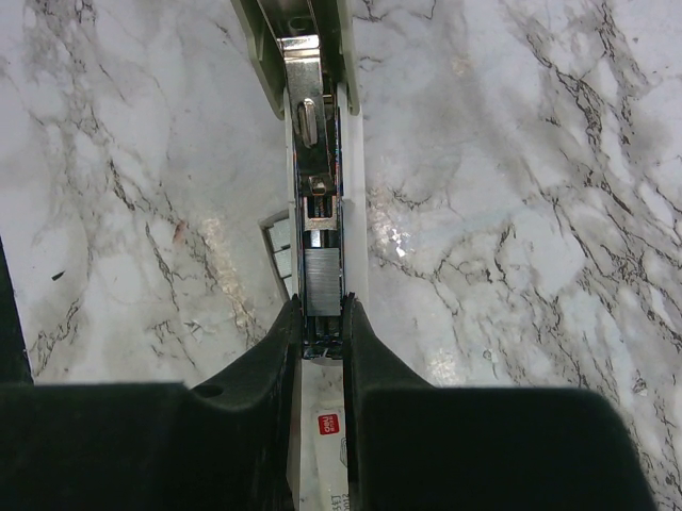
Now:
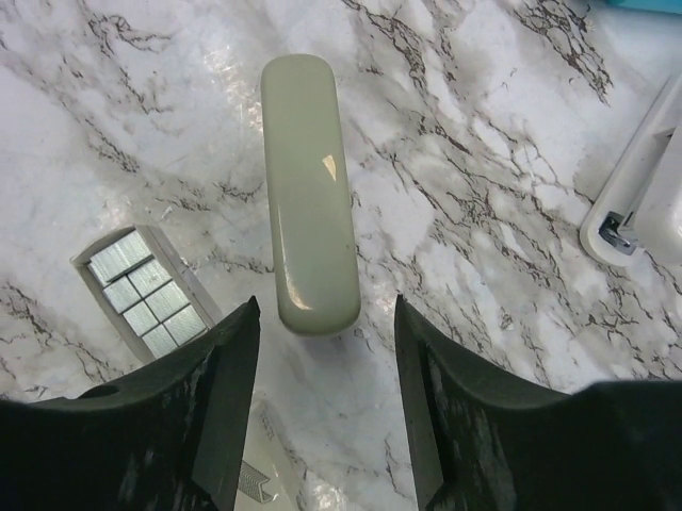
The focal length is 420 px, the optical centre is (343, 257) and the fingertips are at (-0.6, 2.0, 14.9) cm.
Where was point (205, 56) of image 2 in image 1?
[405, 81]
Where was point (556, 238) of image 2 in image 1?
out of view
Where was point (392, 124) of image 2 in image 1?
[560, 171]
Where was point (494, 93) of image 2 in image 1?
[667, 163]
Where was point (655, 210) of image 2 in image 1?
out of view
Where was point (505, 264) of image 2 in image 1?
[649, 328]
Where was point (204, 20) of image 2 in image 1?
[412, 52]
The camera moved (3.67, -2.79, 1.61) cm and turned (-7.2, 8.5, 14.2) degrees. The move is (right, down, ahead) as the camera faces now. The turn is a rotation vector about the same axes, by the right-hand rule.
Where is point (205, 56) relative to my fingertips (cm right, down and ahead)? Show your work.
In image 1: (405, 81)
Lens distortion: small
Corrected for the turn = (405, 81) rotated by (7.2, -8.5, -14.2) degrees = (290, 13)
Parallax in x = 290 - 205 = 85 px
Pixels from centre = 290 - 343 = -53 px
Depth = (focal length * move right - pixels from centre * move ahead) / parallax = (420 * 3.67 - (-53) * 1.61) / 85 = (1541.4 - (-85.33)) / 85 = 1626.73 / 85 = 19.1 cm
Right of the camera = (x - centre x) * depth / focal length = (205 - 343) * 19.1 / 420 = -6.3 cm
Down from the camera = (y - centre y) * depth / focal length = (56 - 257) * 19.1 / 420 = -9.1 cm
Offset = (right, down, depth) - fingertips = (-6.3, -9.1, 19.1) - (-0.6, 2.0, 14.9) = (-5.7, -11.1, 4.2) cm
Would closing now pinch that exact spot? no
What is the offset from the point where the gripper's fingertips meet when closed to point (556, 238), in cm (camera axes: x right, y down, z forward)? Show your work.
In image 1: out of view, so can't triangulate
Depth by eye ≈ 19.9 cm
Right of the camera = (x - centre x) * depth / focal length = (556 - 343) * 19.9 / 420 = 10.1 cm
Down from the camera = (y - centre y) * depth / focal length = (238 - 257) * 19.9 / 420 = -0.9 cm
Offset = (right, down, depth) - fingertips = (10.1, -0.9, 19.9) - (-0.6, 2.0, 14.9) = (10.7, -2.9, 5.0) cm
Would closing now pinch that exact spot? no
